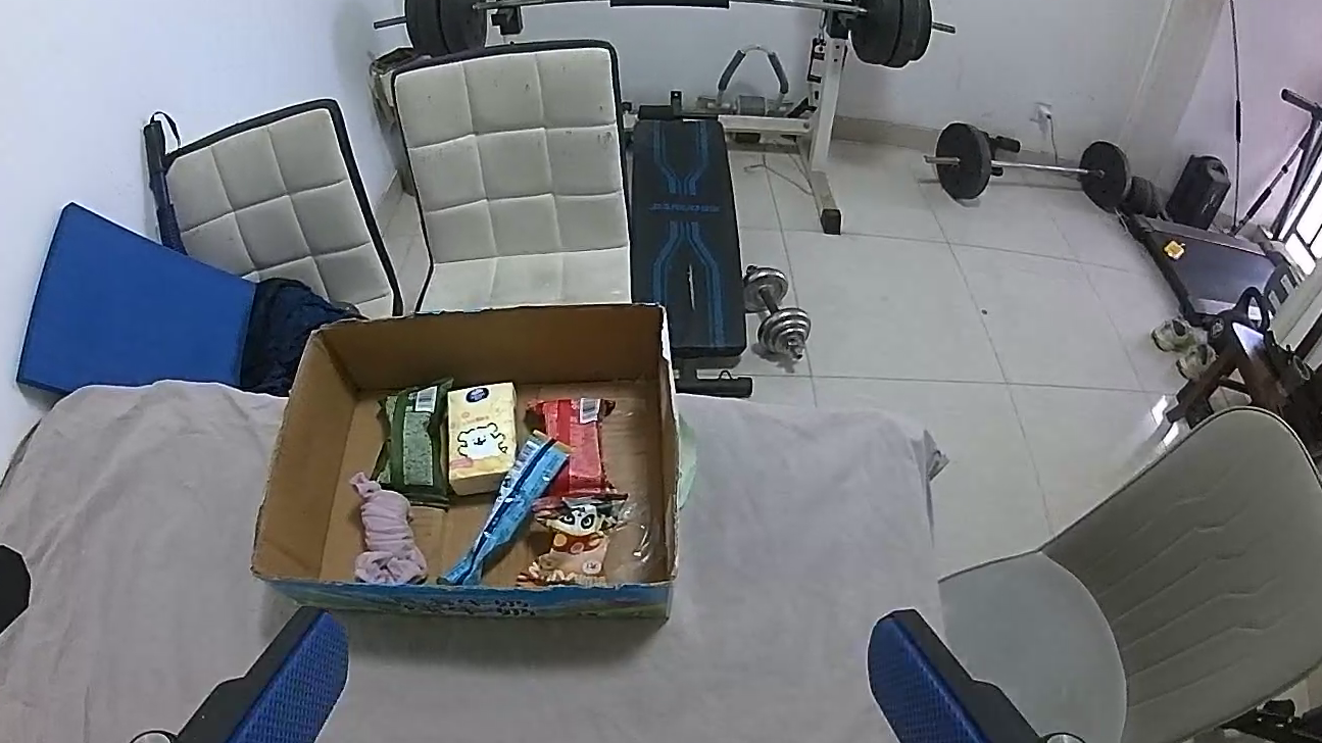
In this picture, how far from the camera is the red packet at (581, 440)? Don't guess: give "skip" if it isn't shown. -> 61.3 cm
The cloth-covered table at (132, 496) is how far from the camera? Don't guess: give "skip" if it isn't shown. -> 62.5 cm
Point to a cartoon snack bag. Don't guess: give "skip" if it isn't shown. -> (573, 542)
Can you see the green packet? Yes or no? -> yes
